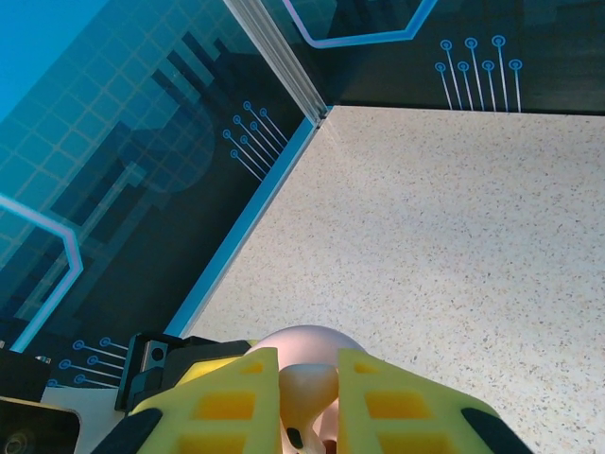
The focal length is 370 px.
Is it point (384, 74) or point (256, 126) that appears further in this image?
point (256, 126)

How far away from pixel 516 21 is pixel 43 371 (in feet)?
1.896

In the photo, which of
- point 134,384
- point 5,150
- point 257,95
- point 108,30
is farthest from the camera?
point 257,95

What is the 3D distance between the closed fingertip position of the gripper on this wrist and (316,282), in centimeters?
51.1

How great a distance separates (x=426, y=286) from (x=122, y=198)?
1.665 ft

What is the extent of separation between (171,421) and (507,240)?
20.00 inches

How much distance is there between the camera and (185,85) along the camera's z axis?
65.0 centimetres

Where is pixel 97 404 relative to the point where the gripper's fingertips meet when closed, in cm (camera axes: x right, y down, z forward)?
(-8.8, 3.8, 6.0)

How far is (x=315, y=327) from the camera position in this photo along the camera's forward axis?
0.115 meters

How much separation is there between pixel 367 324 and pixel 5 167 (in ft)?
1.794

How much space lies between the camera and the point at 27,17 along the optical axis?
0.484m

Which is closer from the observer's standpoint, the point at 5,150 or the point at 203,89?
the point at 5,150

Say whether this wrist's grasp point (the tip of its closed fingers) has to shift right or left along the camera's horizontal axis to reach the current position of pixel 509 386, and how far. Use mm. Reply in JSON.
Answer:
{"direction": "right", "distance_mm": 222}

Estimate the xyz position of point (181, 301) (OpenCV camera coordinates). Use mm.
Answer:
(-251, 144, 756)

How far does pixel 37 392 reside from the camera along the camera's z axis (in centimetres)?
12.3

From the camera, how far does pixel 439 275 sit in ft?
1.651

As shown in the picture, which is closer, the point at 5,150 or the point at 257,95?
the point at 5,150

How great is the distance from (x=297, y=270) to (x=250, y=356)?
1.806ft

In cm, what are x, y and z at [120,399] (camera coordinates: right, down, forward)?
(-8.0, 7.4, 16.1)

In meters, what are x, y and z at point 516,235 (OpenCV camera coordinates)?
(0.276, 0.005, 0.477)

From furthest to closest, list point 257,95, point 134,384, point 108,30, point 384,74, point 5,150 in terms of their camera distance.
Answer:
point 257,95
point 384,74
point 108,30
point 5,150
point 134,384

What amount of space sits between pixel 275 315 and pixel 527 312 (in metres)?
0.360

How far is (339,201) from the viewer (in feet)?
2.179

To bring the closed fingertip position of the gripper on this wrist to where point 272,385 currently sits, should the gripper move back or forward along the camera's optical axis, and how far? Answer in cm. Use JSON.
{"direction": "back", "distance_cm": 2.1}

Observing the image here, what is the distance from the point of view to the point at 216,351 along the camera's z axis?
141mm

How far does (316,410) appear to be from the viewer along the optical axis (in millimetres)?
87

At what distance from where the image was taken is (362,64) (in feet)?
2.202
